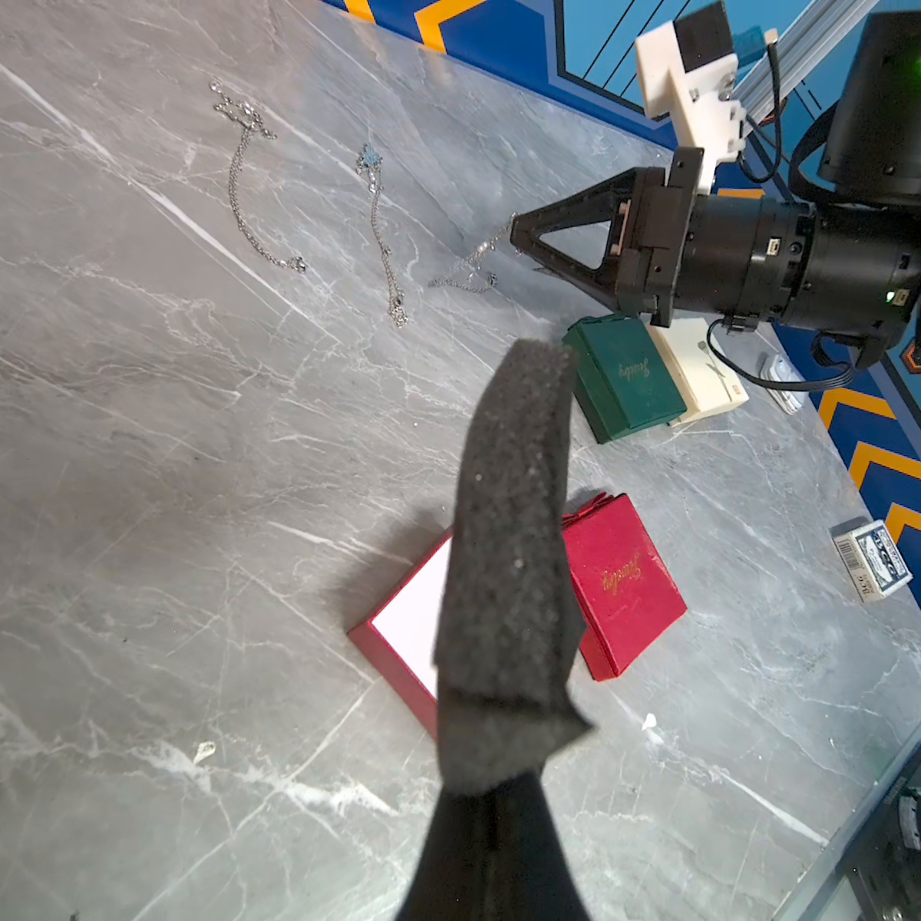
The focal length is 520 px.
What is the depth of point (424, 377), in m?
0.339
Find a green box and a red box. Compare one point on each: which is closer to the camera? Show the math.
Green box: pixel (629, 397), depth ≈ 38.8 cm
Red box: pixel (629, 596), depth ≈ 32.9 cm
Compare the depths: 32.9 < 38.8
Answer: red box
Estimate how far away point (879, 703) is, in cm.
46.5
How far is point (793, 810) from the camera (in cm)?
35.8
